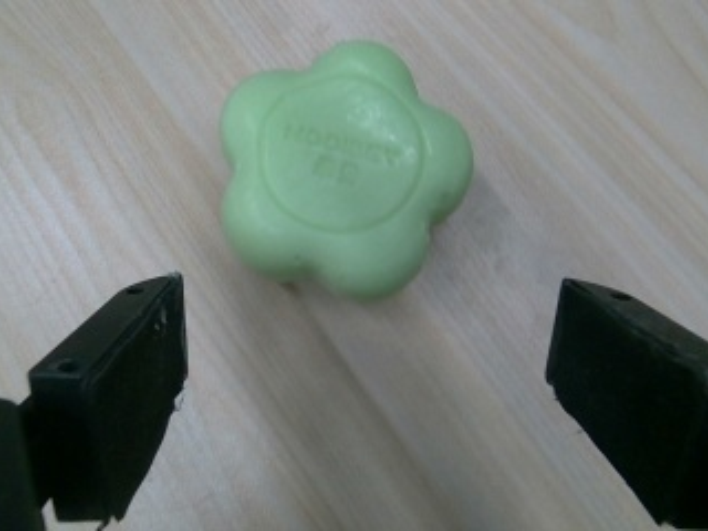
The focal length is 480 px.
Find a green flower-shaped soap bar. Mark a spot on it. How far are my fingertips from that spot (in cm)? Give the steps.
Where the fingertips would meet: at (358, 293), depth ≈ 11.2 cm
Green flower-shaped soap bar: at (350, 160), depth ≈ 11.3 cm
Forward = object depth − fingertip depth = 11.3 − 11.2 = 0.1 cm
Right of the fingertips ≈ -0.2 cm
Down from the fingertips ≈ -3.1 cm
Distance = √(forward² + right² + down²) = √(0.1² + (-0.2)² + (-3.1)²) = 3.1 cm
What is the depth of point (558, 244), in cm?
14.4
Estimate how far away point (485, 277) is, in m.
0.144
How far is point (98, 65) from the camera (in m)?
0.155
